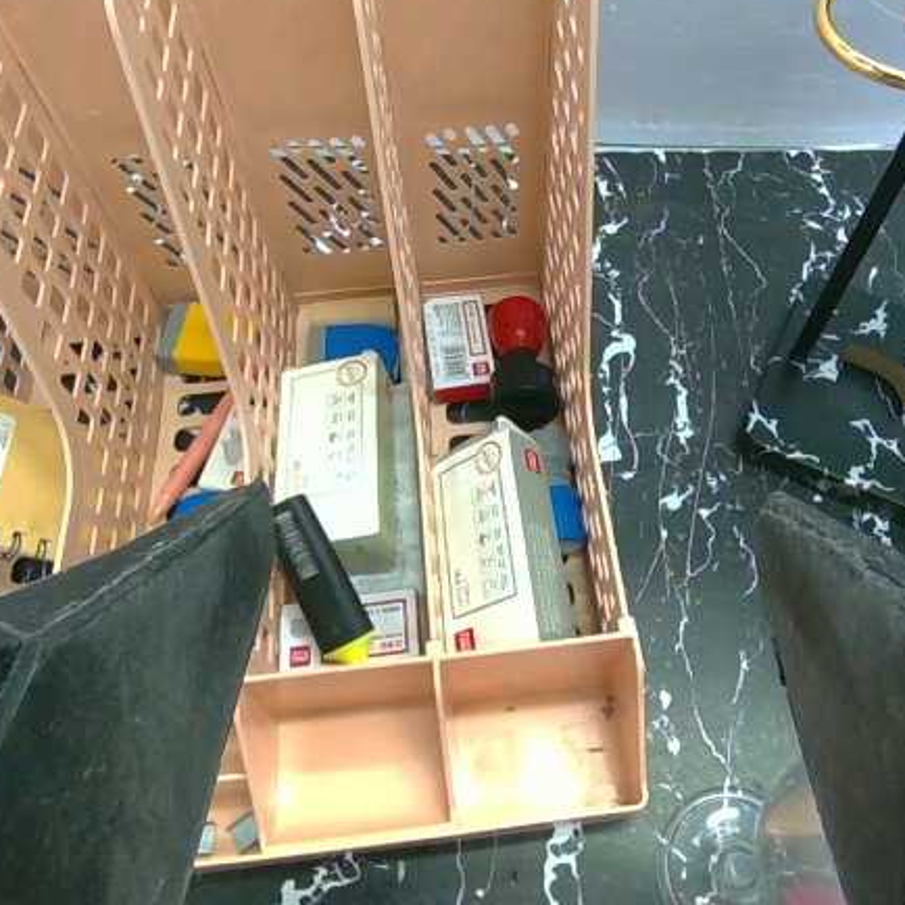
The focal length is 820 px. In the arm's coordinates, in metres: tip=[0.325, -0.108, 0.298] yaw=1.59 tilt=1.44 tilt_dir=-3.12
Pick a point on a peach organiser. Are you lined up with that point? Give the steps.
Peach organiser: at (497, 728)
Spot straight below the gripper: (504, 769)
Gap right in the picture ≈ -0.005 m
Gap up in the picture ≈ 0.018 m
Picture right, in the arm's axes = (cos(yaw), sin(yaw)) = (cos(1.59), sin(1.59)) = (-0.019, 1.000)
Picture up, in the arm's axes = (-sin(yaw), cos(yaw)) = (-1.000, -0.019)
Move = gap right · picture right + gap up · picture up = -0.005 · (-0.019, 1.000) + 0.018 · (-1.000, -0.019) = (-0.018, -0.005) m
Target = tip + move = (0.325, -0.108) + (-0.018, -0.005) = (0.307, -0.113) m
Length of the move = √((-0.018)² + (-0.005)²) = 0.019 m
Lined up (within 0.02 m)? 0.019 < 0.02, so yes
